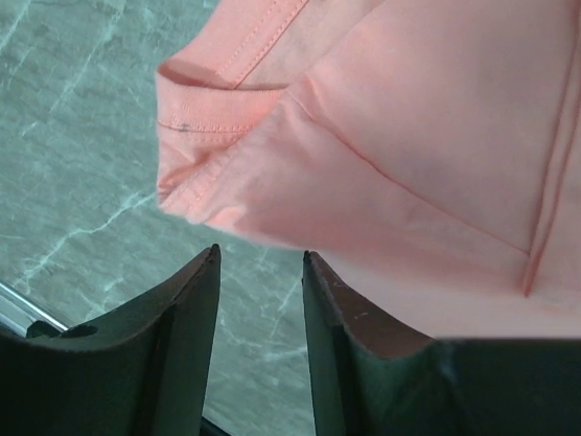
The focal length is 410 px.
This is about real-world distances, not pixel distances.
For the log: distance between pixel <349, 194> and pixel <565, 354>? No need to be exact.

149 mm

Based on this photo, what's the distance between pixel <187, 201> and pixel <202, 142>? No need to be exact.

35 mm

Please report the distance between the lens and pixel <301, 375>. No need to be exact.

269 mm

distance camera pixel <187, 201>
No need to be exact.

208 mm

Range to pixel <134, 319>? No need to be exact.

82 mm

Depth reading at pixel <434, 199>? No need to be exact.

174 mm

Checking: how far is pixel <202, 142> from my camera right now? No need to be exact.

188 mm

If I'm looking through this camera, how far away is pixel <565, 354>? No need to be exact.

34 mm

